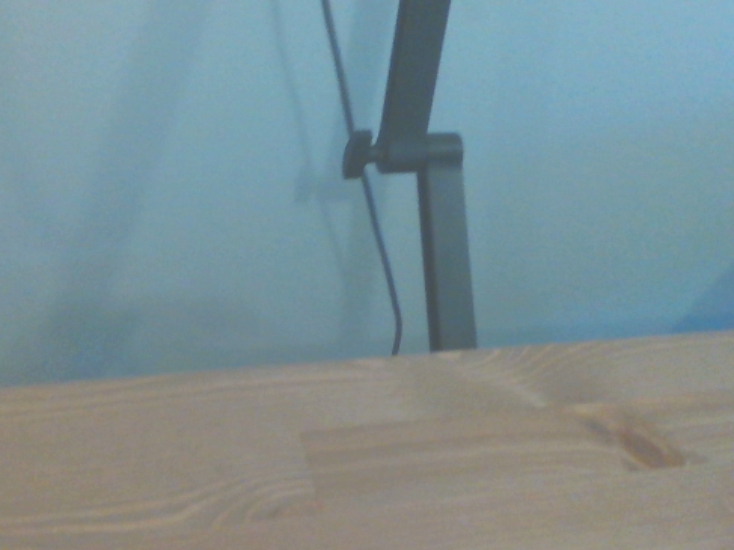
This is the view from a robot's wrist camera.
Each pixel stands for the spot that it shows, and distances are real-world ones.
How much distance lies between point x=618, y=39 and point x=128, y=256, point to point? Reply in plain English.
The distance from point x=618, y=39 to point x=128, y=256 is 0.453 meters.
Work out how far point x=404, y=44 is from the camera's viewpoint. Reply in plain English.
Point x=404, y=44 appears at a camera distance of 0.548 meters.
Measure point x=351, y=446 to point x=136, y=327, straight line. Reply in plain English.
The distance of point x=351, y=446 from point x=136, y=327 is about 0.442 meters.
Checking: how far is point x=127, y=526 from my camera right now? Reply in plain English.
Measured from the camera, point x=127, y=526 is 0.390 meters away.
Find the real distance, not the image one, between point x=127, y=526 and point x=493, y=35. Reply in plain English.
The distance from point x=127, y=526 to point x=493, y=35 is 0.505 meters.
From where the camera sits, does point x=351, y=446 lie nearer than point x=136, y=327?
Yes
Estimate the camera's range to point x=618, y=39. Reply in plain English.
The distance between the lens and point x=618, y=39 is 0.779 meters.
